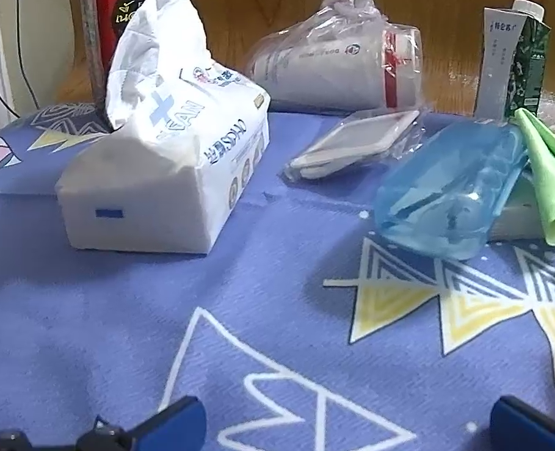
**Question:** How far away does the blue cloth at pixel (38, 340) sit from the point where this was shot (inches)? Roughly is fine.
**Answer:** 7

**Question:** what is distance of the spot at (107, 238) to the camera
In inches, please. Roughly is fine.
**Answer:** 9

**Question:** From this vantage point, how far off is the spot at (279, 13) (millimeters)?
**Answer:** 491

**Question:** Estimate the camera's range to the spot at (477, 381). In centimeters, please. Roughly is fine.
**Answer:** 15

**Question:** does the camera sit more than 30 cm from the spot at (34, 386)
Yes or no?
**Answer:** No.

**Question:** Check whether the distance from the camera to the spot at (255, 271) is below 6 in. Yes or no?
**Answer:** No.

